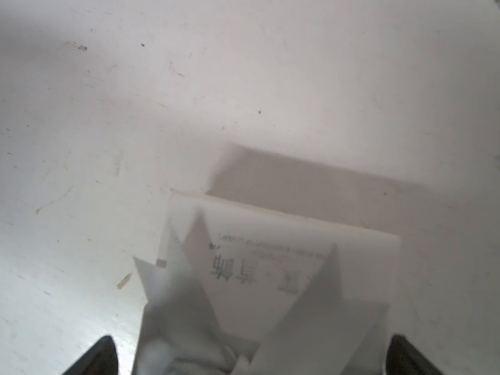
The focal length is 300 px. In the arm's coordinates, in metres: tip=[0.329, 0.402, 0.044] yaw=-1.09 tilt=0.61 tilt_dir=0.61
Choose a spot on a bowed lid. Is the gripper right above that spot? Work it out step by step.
Bowed lid: pixel (271, 285)
Where the gripper would land: (253, 351)
Error right in the picture ≈ 0.006 m
Error up in the picture ≈ 0.020 m
Picture right, in the arm's axes = (cos(yaw), sin(yaw)) = (cos(-1.09), sin(-1.09)) = (0.462, -0.887)
Picture up, in the arm's axes = (-sin(yaw), cos(yaw)) = (0.887, 0.462)
Move = error right × picture right + error up × picture up = 0.006 × (0.462, -0.887) + 0.020 × (0.887, 0.462) = (0.021, 0.004) m
New position = tip + move = (0.329, 0.402) + (0.021, 0.004) = (0.350, 0.406) m
Length of the move = √(0.021² + 0.004²) = 0.021 m
Lined up (within 0.02 m)? 0.021 ≥ 0.02, so no
